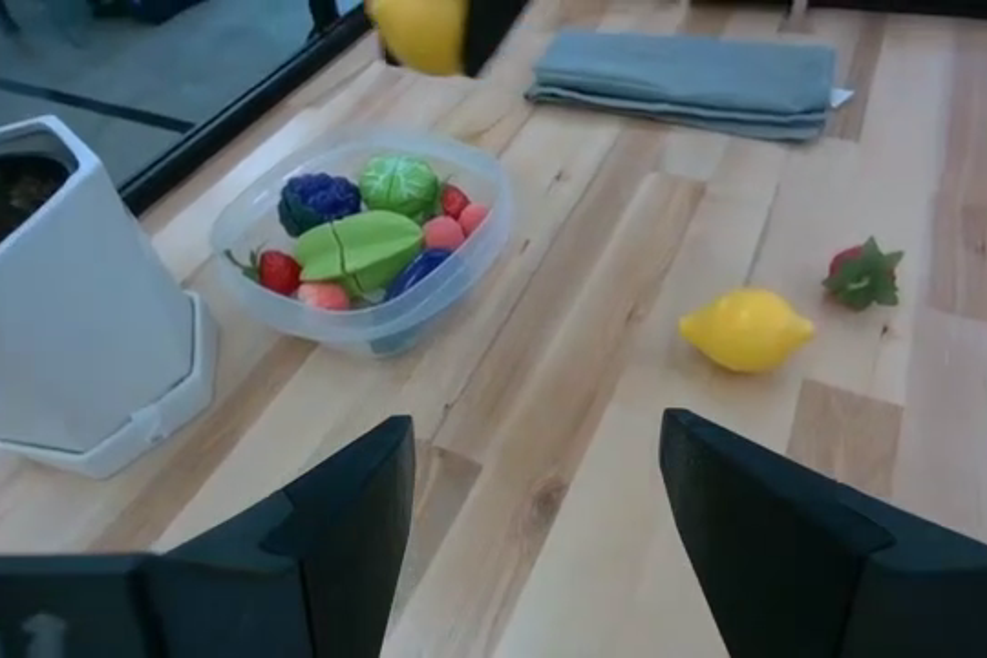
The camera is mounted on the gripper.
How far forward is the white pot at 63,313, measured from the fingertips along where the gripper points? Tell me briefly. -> That'd be 0.147 m.
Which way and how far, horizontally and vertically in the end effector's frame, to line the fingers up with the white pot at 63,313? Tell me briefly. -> Move the gripper 0.193 m left and 0.023 m down.
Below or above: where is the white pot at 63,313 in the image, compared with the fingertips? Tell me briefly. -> In the image, the white pot at 63,313 is above the fingertips.
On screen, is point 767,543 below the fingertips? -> Yes.
